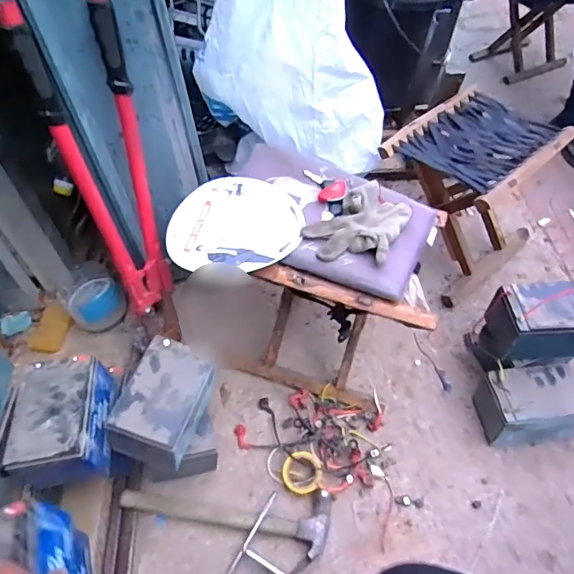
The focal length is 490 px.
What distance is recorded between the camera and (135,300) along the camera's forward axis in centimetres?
80.2

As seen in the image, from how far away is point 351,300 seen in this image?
0.697 m

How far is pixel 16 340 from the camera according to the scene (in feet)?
3.121

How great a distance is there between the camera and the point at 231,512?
75.3 centimetres

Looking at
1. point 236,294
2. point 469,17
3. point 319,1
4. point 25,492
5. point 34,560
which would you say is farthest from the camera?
point 469,17

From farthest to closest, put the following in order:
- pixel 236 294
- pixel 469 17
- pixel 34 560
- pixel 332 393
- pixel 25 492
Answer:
pixel 469 17
pixel 236 294
pixel 332 393
pixel 25 492
pixel 34 560

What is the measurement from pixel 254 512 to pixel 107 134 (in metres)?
0.631

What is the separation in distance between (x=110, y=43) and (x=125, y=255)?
0.956 ft

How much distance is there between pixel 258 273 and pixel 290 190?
17.5 cm

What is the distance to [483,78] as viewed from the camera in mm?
1747

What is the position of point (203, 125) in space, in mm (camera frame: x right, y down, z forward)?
(-213, -412, 1244)

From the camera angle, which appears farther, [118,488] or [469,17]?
[469,17]

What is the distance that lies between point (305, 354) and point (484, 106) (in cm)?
63.9

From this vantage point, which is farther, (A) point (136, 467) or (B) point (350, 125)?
(B) point (350, 125)

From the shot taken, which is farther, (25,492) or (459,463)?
(459,463)

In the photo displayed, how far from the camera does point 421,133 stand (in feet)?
3.196

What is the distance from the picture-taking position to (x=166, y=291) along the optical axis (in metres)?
0.851

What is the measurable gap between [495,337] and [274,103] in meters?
0.587

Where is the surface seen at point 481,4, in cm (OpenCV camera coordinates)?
(78.4, -113.8, 196.5)

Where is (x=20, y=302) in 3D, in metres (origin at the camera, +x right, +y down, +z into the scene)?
(-0.536, 0.031, 0.980)

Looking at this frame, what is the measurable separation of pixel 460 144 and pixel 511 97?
921 mm

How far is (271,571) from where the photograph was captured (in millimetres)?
711

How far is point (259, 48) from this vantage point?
0.827 m
